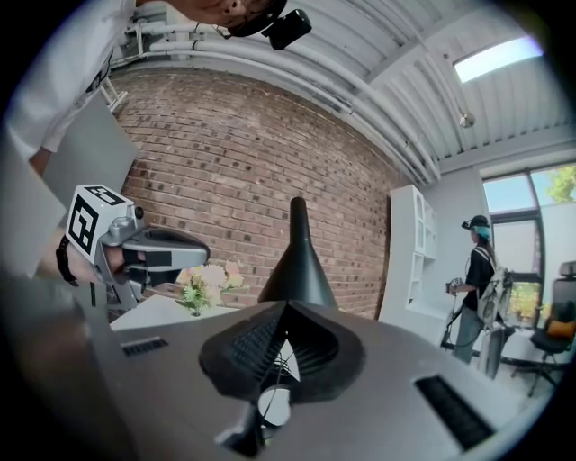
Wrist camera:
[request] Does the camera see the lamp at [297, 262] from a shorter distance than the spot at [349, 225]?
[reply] Yes
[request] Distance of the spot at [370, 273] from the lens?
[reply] 115.1 cm
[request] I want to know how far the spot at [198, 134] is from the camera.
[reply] 65.9 cm
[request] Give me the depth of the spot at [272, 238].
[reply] 80.4 cm
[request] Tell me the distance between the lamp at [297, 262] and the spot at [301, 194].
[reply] 72.8 cm
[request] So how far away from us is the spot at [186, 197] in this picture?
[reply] 63.0 cm
